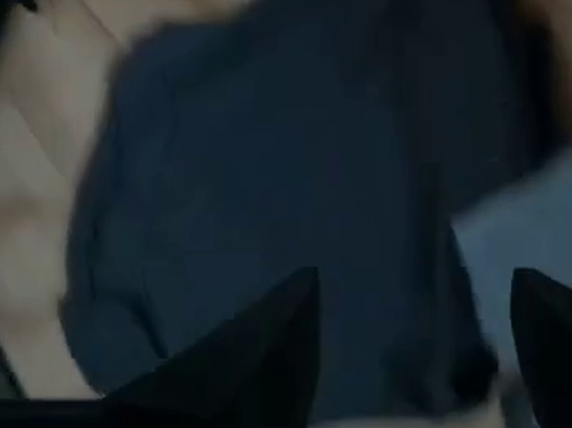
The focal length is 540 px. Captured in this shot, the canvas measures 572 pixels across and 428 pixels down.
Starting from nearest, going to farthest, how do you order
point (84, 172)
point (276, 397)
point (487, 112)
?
point (276, 397), point (487, 112), point (84, 172)

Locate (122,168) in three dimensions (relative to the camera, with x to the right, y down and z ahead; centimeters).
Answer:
(-12.9, -3.7, 45.7)

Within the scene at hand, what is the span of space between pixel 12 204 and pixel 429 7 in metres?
0.486

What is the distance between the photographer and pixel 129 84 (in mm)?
453

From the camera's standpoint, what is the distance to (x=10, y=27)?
1.993 ft

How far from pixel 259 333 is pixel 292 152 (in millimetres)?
263

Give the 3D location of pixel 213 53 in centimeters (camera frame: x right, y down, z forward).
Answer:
(-5.1, -11.7, 39.8)

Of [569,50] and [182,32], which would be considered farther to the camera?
[182,32]

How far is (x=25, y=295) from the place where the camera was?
566 mm

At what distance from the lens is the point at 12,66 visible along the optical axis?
602 mm

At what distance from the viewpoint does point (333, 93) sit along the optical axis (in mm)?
315

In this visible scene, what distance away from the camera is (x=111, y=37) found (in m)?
0.492

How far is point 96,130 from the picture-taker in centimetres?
50.4

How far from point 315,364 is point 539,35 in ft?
0.777

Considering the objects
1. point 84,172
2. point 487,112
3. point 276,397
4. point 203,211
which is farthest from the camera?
point 84,172

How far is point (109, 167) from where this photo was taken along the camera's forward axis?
1.547 ft

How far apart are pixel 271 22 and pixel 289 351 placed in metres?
0.320

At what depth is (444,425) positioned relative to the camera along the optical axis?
291 mm

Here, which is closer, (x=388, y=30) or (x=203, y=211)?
(x=388, y=30)

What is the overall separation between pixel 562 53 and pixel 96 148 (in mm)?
385

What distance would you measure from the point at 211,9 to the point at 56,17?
215 mm

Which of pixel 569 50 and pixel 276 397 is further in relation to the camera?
pixel 569 50

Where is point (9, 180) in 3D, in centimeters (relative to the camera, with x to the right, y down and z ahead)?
(-28.1, -3.6, 59.8)
